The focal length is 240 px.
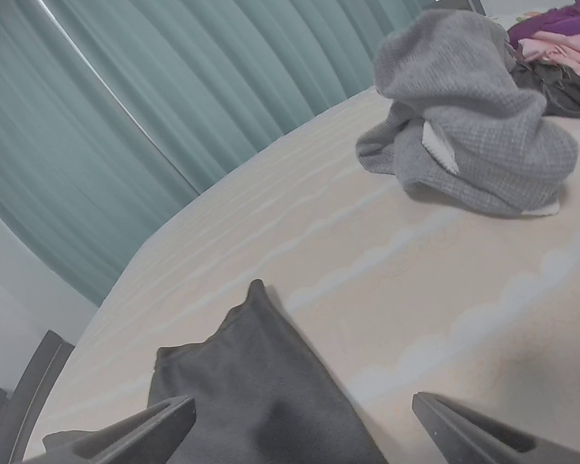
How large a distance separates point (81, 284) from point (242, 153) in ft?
6.49

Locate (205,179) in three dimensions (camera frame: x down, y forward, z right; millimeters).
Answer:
(-321, 1391, -496)

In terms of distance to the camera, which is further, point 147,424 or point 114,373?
point 114,373

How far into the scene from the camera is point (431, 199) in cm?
16.9

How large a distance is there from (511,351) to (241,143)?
54.53 inches

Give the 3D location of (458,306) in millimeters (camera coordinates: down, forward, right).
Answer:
(33, 97, 83)

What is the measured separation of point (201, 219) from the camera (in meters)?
0.61

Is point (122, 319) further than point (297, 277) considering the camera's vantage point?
Yes

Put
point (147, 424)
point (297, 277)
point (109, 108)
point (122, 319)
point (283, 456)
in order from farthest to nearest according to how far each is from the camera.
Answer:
point (109, 108)
point (122, 319)
point (297, 277)
point (283, 456)
point (147, 424)

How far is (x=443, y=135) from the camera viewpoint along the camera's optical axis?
0.481 feet

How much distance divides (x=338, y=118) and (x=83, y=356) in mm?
909

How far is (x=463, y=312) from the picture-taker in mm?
94

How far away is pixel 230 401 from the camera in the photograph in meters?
0.11

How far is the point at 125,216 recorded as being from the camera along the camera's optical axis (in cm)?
150.4

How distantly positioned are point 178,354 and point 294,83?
131.1cm

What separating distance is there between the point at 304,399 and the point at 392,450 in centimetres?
4.6

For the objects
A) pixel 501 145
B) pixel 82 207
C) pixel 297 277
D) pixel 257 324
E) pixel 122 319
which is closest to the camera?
pixel 501 145

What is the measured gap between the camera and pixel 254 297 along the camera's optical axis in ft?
0.57

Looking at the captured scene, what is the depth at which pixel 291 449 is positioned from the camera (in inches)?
2.98

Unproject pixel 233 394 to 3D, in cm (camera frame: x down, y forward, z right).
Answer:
(8.9, 11.1, -3.3)

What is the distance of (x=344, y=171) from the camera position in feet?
1.00

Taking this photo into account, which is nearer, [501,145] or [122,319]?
[501,145]

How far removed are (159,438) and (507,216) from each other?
20.6 cm
